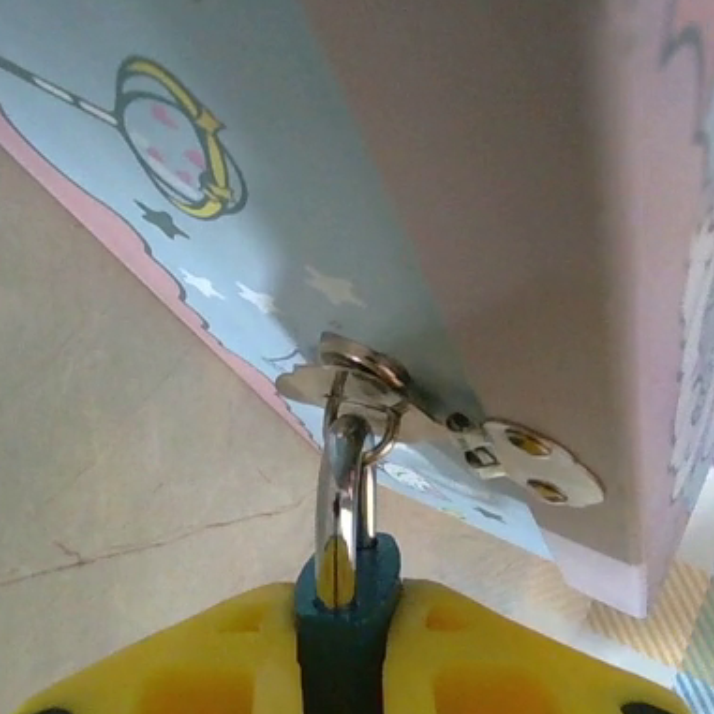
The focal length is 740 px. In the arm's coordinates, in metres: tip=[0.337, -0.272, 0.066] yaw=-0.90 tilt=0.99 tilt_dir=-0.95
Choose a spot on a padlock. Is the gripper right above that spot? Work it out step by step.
Padlock: pixel (371, 566)
Spot straight below the gripper: (99, 499)
Offset right in the image ~ -0.004 m
Offset up in the image ~ 0.016 m, ignoring height (the point only appears below the landing spot because of the viewpoint)
Image right, in the arm's axes = (cos(yaw), sin(yaw)) = (cos(-0.90), sin(-0.90)) = (0.622, -0.783)
Image up, in the arm's axes = (-sin(yaw), cos(yaw)) = (0.783, 0.622)
Move = offset right * image right + offset up * image up = -0.004 * (0.622, -0.783) + 0.016 * (0.783, 0.622) = (0.010, 0.013) m
Goal = tip + move = (0.337, -0.272) + (0.010, 0.013) = (0.347, -0.259) m
Length of the move = sqrt(0.010**2 + 0.013**2) = 0.016 m
Lined up (within 0.02 m)? 0.016 < 0.02, so yes
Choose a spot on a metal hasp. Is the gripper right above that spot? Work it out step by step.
Metal hasp: pixel (385, 386)
Spot straight below the gripper: (99, 499)
Offset right in the image ~ 0.004 m
Offset up in the image ~ 0.034 m
Image right, in the arm's axes = (cos(yaw), sin(yaw)) = (cos(-0.90), sin(-0.90)) = (0.622, -0.783)
Image up, in the arm's axes = (-sin(yaw), cos(yaw)) = (0.783, 0.622)
Move = offset right * image right + offset up * image up = 0.004 * (0.622, -0.783) + 0.034 * (0.783, 0.622) = (0.029, 0.018) m
Goal = tip + move = (0.337, -0.272) + (0.029, 0.018) = (0.366, -0.254) m
Length of the move = sqrt(0.029**2 + 0.018**2) = 0.034 m
Lined up (within 0.02 m)? 0.034 >= 0.02, so no
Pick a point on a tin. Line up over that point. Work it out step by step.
Tin: pixel (497, 120)
Spot straight below the gripper: (99, 499)
Offset right in the image ~ -0.017 m, ignoring height (the point only appears right of the landing spot because of the viewpoint)
Offset up in the image ~ 0.067 m
Image right, in the arm's axes = (cos(yaw), sin(yaw)) = (cos(-0.90), sin(-0.90)) = (0.622, -0.783)
Image up, in the arm's axes = (-sin(yaw), cos(yaw)) = (0.783, 0.622)
Move = offset right * image right + offset up * image up = -0.017 * (0.622, -0.783) + 0.067 * (0.783, 0.622) = (0.042, 0.055) m
Goal = tip + move = (0.337, -0.272) + (0.042, 0.055) = (0.379, -0.217) m
Length of the move = sqrt(0.042**2 + 0.055**2) = 0.069 m
Lined up before moving (within 0.02 m)? 0.069 >= 0.02, so no
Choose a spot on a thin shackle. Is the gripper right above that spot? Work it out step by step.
Thin shackle: pixel (343, 458)
Spot straight below the gripper: (99, 499)
Offset right in the image ~ -0.002 m
Offset up in the image ~ 0.027 m
Image right, in the arm's axes = (cos(yaw), sin(yaw)) = (cos(-0.90), sin(-0.90)) = (0.622, -0.783)
Image up, in the arm's axes = (-sin(yaw), cos(yaw)) = (0.783, 0.622)
Move = offset right * image right + offset up * image up = -0.002 * (0.622, -0.783) + 0.027 * (0.783, 0.622) = (0.020, 0.018) m
Goal = tip + move = (0.337, -0.272) + (0.020, 0.018) = (0.357, -0.254) m
Length of the move = sqrt(0.020**2 + 0.018**2) = 0.027 m
Lined up (within 0.02 m)? 0.027 >= 0.02, so no
